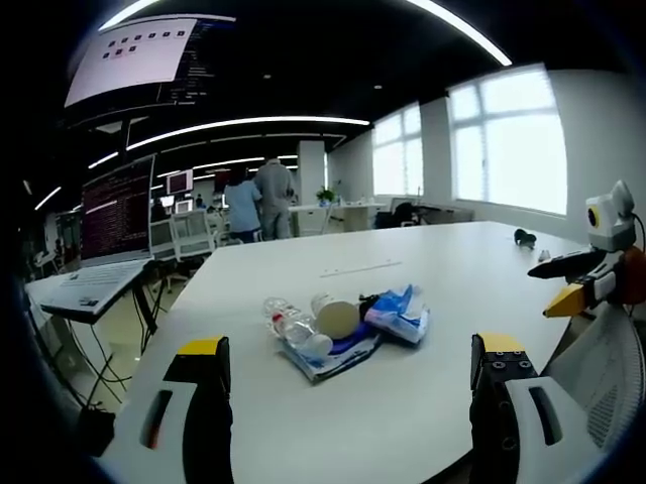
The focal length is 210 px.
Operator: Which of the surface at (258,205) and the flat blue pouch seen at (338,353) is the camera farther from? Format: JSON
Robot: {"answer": "surface at (258,205)"}
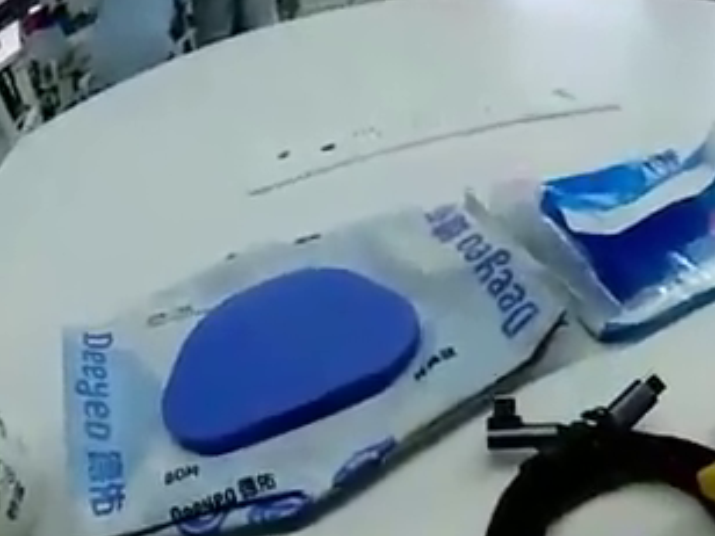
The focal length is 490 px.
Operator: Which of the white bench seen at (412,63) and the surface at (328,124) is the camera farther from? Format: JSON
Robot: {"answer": "white bench seen at (412,63)"}
